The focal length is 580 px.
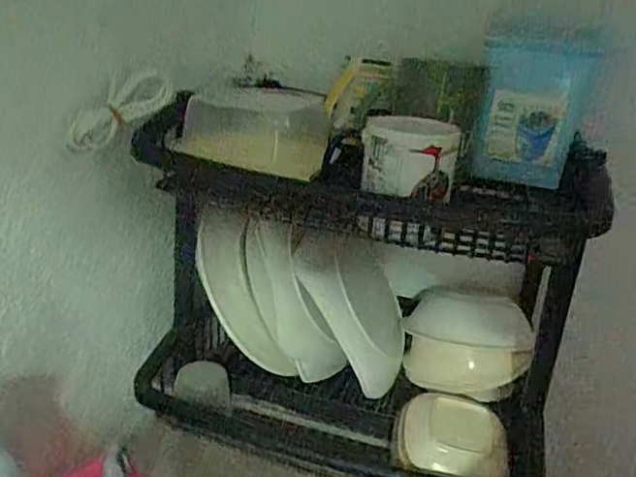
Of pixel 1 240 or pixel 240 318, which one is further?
pixel 240 318

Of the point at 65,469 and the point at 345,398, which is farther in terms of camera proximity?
the point at 345,398

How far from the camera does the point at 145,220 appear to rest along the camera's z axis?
64.0 centimetres

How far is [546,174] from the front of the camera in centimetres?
60.3

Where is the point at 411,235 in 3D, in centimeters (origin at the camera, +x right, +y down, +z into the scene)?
(8.0, -0.3, 50.2)

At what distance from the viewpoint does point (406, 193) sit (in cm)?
50.2

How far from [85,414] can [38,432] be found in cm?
6.0

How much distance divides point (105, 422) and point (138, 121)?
12.90 inches

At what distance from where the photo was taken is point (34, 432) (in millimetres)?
563

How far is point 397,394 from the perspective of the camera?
67.1cm

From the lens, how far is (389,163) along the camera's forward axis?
50.0 cm

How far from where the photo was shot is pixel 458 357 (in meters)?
0.668

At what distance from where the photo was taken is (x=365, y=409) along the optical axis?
26.58 inches

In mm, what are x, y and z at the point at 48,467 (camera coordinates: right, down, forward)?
(-265, 226, 575)

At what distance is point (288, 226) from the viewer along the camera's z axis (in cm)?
63.0

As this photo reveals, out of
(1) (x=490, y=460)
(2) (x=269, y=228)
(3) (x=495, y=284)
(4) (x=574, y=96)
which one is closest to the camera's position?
(4) (x=574, y=96)

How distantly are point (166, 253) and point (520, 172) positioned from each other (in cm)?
39.9

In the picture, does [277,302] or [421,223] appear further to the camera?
[277,302]

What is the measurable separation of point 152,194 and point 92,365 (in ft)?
0.659

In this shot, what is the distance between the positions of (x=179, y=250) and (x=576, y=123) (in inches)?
17.15

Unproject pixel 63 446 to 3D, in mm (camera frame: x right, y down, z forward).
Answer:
(-259, 212, 594)

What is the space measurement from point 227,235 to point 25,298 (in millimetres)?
211

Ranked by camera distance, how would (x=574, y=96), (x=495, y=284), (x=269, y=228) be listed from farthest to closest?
(x=495, y=284)
(x=269, y=228)
(x=574, y=96)
